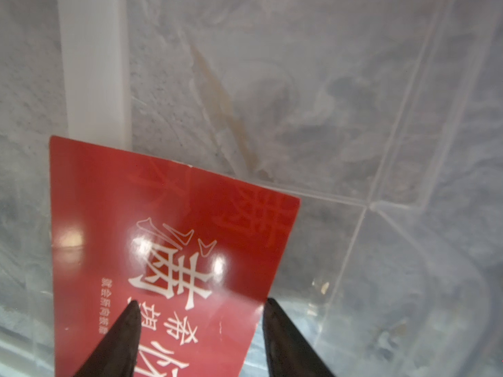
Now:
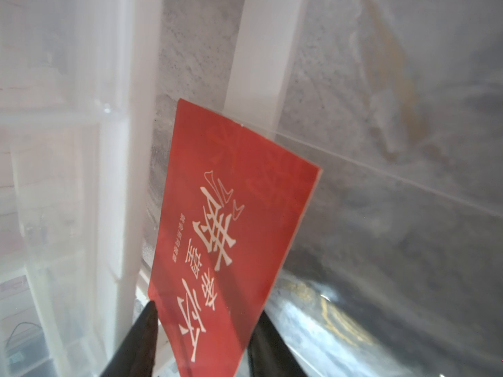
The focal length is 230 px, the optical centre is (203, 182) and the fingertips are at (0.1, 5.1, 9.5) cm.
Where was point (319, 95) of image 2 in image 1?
[175, 134]
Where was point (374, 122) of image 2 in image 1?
[223, 155]
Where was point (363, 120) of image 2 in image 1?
[214, 154]
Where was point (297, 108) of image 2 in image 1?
[159, 146]
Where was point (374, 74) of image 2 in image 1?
[214, 116]
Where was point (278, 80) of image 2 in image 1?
[129, 117]
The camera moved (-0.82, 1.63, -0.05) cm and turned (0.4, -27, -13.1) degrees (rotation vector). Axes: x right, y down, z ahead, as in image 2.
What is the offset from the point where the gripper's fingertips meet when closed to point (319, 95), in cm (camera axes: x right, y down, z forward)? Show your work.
Same point in image 1: (175, 134)
Lens distortion: small
With the camera's turn undone = (175, 134) rotated by (-0.4, 27, 13.1) degrees = (299, 140)
Shift in y = 140 - 95 = 45 px
Pixels from centre = 140 - 182 = -42 px
Depth = (focal length · move down - pixels from centre · move ahead) / shift = (230 · 1.63 - (-42) · (-0.05)) / 45 = (374.9 - 2.1) / 45 = 372.8 / 45 = 8.3 cm
Right of the camera ≈ 4.2 cm
Down from the camera ≈ -2.9 cm
From the fingertips = (right, down, depth) - fingertips = (4.2, -2.9, 8.3) - (0.1, 5.1, 9.5) = (4.1, -8.0, -1.2) cm
Would closing now pinch that exact spot? no
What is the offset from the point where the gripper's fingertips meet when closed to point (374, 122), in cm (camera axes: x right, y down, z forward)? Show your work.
Same point in image 1: (223, 155)
Lens distortion: small
With the camera's turn undone = (223, 155) rotated by (-0.4, 27, 13.1) degrees = (352, 172)
Shift in y = 172 - 122 = 50 px
Pixels from centre = 172 - 182 = -10 px
Depth = (focal length · move down - pixels from centre · move ahead) / shift = (230 · 1.63 - (-10) · (-0.05)) / 50 = (374.9 - 0.5) / 50 = 374.4 / 50 = 7.5 cm
Right of the camera ≈ 5.6 cm
Down from the camera ≈ -1.8 cm
From the fingertips = (right, down, depth) - fingertips = (5.6, -1.8, 7.5) - (0.1, 5.1, 9.5) = (5.5, -6.9, -2.0) cm
Would closing now pinch that exact spot? no
